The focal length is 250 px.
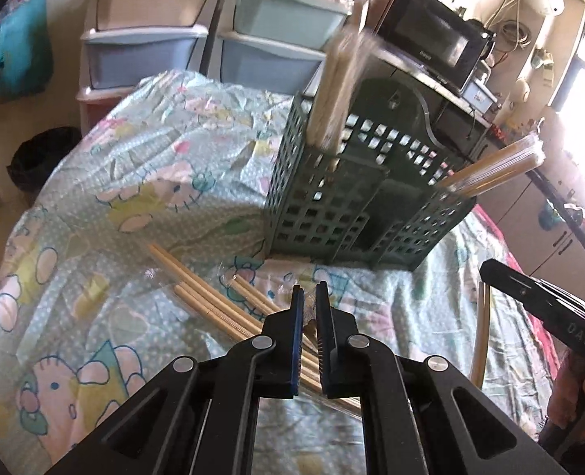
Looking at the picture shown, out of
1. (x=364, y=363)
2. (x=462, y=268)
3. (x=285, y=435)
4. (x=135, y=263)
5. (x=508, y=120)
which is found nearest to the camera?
(x=364, y=363)

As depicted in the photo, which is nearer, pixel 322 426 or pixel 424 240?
pixel 322 426

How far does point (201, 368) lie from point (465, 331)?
0.274 metres

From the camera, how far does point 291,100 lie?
0.511m

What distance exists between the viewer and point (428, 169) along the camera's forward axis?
0.239 metres

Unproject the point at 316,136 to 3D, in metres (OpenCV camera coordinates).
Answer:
(0.013, -0.058, 0.135)

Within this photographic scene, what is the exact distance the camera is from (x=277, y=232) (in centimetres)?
19.7

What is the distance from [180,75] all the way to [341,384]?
582 mm

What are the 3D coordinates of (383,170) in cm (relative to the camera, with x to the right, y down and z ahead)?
(6.1, -4.5, 15.7)

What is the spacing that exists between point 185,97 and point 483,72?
1.497 m

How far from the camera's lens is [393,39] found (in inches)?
21.51

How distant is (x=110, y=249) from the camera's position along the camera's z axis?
16.5cm

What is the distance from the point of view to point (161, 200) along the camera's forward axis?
0.210 meters

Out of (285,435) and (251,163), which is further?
(251,163)

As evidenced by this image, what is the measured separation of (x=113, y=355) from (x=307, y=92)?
0.797 m

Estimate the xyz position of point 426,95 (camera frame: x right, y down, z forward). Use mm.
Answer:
(836, -902, 1247)

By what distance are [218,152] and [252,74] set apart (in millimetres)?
432

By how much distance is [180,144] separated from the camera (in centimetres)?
28.4

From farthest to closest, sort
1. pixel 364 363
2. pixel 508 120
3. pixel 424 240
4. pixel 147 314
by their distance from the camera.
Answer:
pixel 508 120, pixel 424 240, pixel 147 314, pixel 364 363

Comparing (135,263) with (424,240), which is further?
(424,240)

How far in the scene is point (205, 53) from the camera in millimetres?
517

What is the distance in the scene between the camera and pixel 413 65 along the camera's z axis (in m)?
0.618

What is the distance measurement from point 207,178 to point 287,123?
0.107 m
